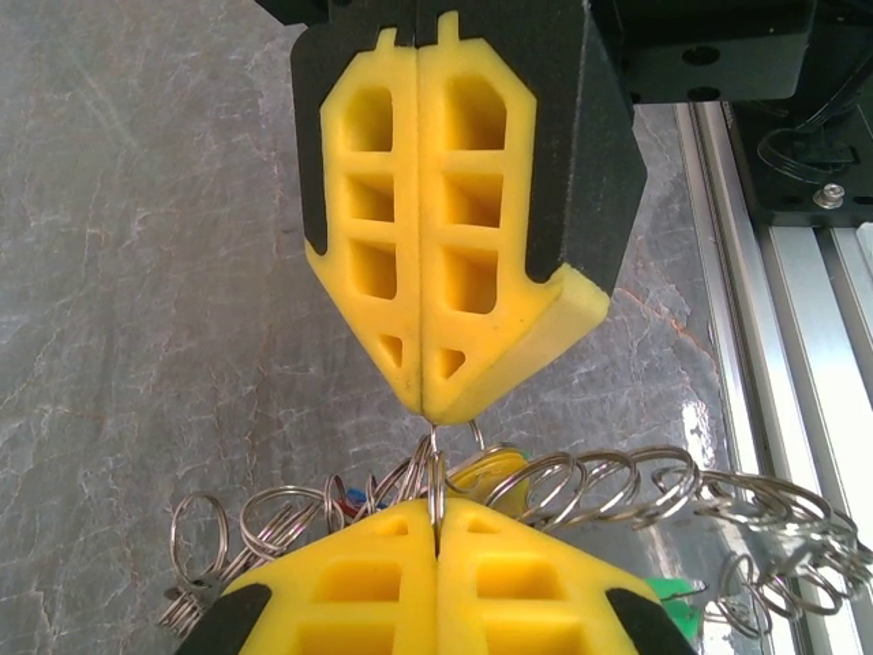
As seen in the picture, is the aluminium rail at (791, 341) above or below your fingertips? above
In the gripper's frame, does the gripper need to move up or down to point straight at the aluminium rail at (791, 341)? down
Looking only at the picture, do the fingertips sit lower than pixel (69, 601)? no
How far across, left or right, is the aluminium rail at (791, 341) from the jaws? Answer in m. right: 0.166
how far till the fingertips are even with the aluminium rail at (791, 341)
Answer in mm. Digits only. 156
